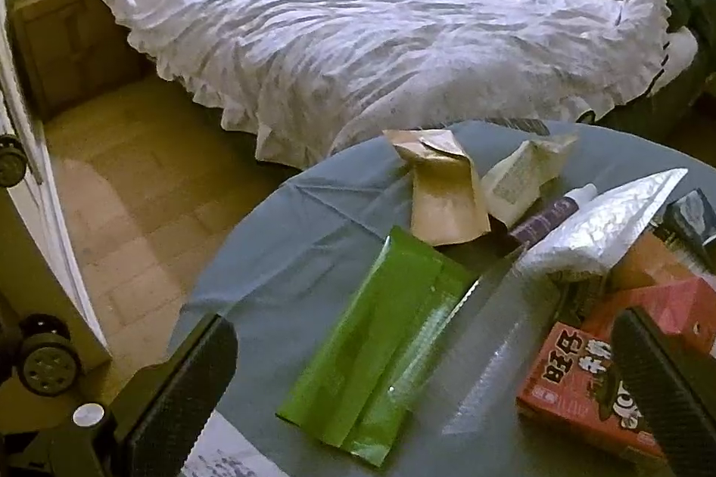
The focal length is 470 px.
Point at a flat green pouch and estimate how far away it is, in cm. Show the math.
Location: (371, 347)
Opposite edges: (337, 321), (428, 376)
Apparent size = √((428 − 337)² + (376 − 321)²) = 106 px
Real size ≈ 6.0 cm
Depth = focal length × real size / apparent size = 470 × 6.0 / 106 = 26.6 cm
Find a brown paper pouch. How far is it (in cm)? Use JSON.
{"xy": [446, 196], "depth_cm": 33.9}
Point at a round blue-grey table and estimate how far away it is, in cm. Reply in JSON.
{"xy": [313, 255], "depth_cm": 30.9}
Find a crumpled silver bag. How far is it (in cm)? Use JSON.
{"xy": [600, 222], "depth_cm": 26.5}
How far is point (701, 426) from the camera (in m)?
0.064
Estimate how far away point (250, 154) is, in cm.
130.3
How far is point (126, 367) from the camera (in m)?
0.761
